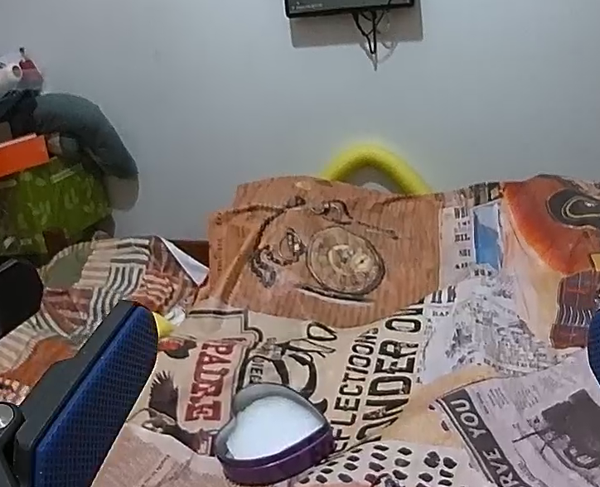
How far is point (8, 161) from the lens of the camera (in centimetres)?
149.7

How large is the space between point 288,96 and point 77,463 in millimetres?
1633

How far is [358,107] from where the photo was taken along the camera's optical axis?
1.581m

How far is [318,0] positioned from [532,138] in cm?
79.3

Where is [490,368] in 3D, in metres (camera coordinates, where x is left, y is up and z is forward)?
(-0.175, -0.123, 0.453)

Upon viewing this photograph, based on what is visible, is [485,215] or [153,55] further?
[153,55]

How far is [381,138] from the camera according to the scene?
1.602 meters

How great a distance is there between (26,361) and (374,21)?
4.323 ft

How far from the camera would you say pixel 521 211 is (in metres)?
0.866

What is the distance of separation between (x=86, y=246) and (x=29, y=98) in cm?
64.5

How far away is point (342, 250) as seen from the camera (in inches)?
33.01

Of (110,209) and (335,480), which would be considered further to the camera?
(110,209)

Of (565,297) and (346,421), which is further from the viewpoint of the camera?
(565,297)

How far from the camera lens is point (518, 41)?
1.348 metres

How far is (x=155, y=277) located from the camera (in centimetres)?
120.7

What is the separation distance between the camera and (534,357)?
1.585 feet

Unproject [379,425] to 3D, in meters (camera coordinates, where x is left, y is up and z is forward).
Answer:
(-0.067, -0.166, 0.440)

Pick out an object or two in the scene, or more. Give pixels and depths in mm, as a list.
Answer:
- cluttered green bin (36, 198): 1596 mm
